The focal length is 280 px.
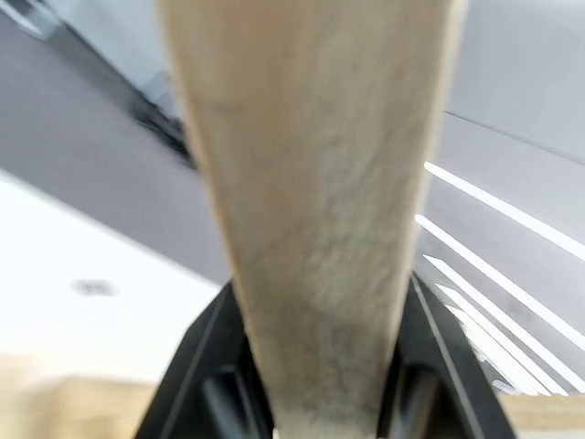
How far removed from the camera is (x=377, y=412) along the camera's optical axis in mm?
61

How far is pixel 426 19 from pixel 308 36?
15 millimetres

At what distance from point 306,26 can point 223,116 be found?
15 mm

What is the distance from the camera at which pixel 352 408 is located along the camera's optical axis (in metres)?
0.06

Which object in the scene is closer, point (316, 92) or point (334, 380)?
point (316, 92)

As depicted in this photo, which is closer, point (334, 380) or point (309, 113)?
point (309, 113)

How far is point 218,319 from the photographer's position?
0.06 m

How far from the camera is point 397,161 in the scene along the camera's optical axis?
0.04 m

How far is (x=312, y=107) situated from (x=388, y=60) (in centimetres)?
1.2

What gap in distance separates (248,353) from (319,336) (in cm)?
1.5

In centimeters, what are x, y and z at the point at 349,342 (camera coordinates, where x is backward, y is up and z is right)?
(-5.6, -2.2, 0.9)

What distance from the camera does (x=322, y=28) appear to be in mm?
35

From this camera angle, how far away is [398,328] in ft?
0.19

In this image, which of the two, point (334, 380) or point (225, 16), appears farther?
point (334, 380)

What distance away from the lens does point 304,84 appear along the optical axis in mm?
37

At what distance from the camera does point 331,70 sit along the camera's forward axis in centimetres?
3.7

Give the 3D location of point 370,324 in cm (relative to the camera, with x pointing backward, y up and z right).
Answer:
(-5.4, -1.8, 1.3)

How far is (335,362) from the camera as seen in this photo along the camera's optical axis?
0.06m

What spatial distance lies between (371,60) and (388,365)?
0.06 m

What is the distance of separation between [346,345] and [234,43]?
0.05 metres

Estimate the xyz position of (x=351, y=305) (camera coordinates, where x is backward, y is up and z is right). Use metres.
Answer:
(-0.053, -0.014, 0.009)
